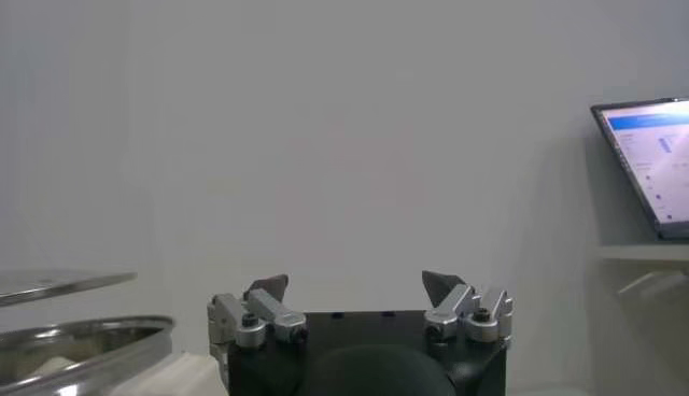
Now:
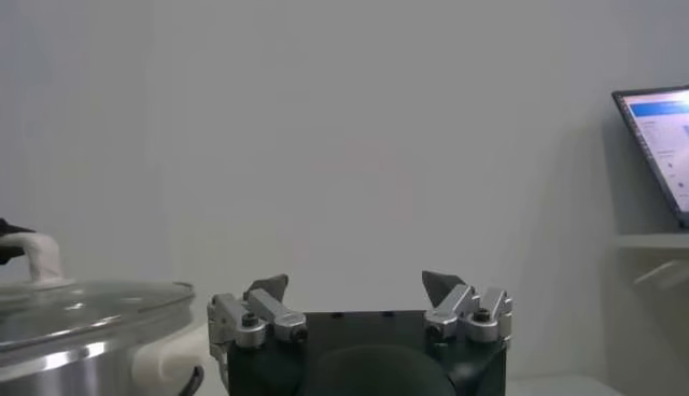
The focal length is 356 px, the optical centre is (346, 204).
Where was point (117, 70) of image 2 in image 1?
[97, 87]
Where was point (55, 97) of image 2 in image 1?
[32, 114]
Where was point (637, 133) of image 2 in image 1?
[616, 146]
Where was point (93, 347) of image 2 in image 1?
[65, 391]
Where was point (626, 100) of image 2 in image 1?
[604, 114]
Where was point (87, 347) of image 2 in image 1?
[59, 391]
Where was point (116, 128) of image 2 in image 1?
[96, 146]
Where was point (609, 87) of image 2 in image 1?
[588, 101]
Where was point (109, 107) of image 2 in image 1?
[88, 124]
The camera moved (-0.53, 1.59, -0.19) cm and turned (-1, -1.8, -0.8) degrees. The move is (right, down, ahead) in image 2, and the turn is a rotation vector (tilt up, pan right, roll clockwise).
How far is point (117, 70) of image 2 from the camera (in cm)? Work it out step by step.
Same point in image 1: (97, 87)
Lens distortion: small
Corrected for the turn = (97, 87) rotated by (1, 1.8, 0.8) degrees = (114, 79)
Shift in y = 79 - 70 = 9 px, too small to triangulate
Depth ≈ 59.0 cm
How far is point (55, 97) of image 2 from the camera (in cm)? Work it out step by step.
Same point in image 1: (32, 114)
Lens distortion: small
Corrected for the turn = (32, 114) rotated by (1, 1.8, 0.8) degrees = (51, 106)
Shift in y = 106 - 97 = 9 px, too small to triangulate
Depth ≈ 59.1 cm
